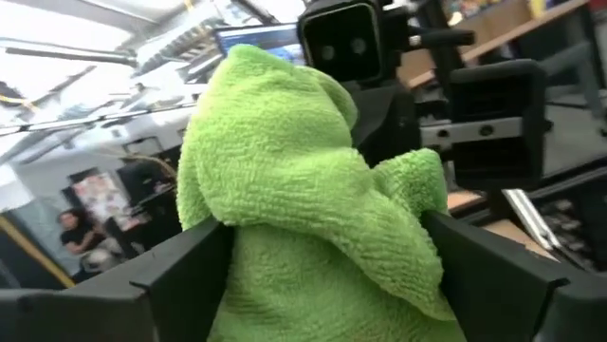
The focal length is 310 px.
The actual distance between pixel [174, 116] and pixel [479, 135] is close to 5428 mm.
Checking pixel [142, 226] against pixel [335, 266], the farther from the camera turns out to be pixel [142, 226].
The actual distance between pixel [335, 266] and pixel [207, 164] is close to 49 mm.
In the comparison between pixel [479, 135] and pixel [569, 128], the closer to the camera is pixel [479, 135].
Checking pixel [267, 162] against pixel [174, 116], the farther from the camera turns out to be pixel [174, 116].
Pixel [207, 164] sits 92 mm from the camera.
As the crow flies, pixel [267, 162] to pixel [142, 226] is 5029 mm.
